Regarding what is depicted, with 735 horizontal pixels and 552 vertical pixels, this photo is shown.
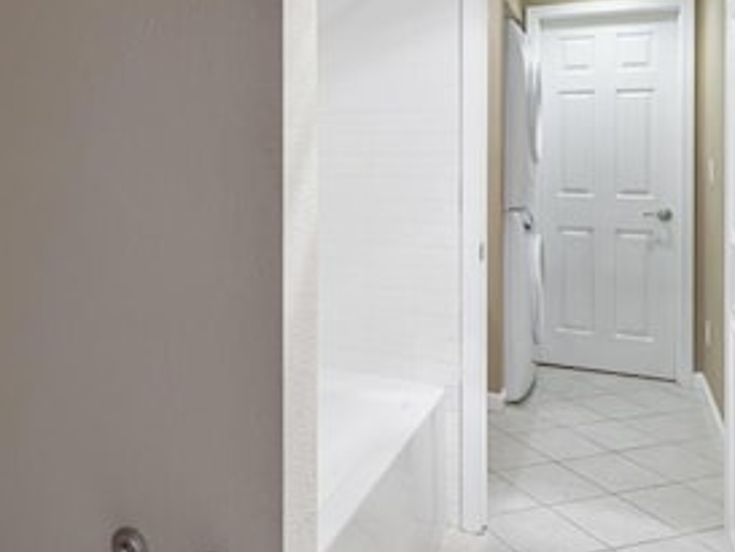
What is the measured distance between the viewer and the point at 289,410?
0.95 m

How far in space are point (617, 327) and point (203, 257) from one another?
4082mm

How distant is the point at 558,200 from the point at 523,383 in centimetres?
123

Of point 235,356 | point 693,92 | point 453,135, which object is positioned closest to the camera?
point 235,356

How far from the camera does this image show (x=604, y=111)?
449 centimetres

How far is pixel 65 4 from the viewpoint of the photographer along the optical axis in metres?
0.95

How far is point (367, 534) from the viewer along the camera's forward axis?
1.80 metres

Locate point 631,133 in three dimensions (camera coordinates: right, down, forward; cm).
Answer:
(151, -88, 446)

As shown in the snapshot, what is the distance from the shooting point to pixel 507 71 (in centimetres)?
379

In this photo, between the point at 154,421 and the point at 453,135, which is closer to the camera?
the point at 154,421

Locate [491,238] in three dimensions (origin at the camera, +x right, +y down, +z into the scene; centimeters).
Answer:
(56, -21, 363)

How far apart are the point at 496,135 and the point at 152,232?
2.95 metres

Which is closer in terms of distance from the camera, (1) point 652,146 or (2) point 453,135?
(2) point 453,135

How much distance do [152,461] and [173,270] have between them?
28cm

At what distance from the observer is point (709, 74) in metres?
3.87

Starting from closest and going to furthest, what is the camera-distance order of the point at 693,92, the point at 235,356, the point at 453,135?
the point at 235,356
the point at 453,135
the point at 693,92

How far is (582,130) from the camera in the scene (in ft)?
15.0

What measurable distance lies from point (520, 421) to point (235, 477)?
305cm

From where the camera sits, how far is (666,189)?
4.44m

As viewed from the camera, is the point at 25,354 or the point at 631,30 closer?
the point at 25,354

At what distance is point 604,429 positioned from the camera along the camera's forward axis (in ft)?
12.5

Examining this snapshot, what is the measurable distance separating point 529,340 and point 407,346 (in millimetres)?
1758

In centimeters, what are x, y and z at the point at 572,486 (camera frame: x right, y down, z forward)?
(75, 79, 315)
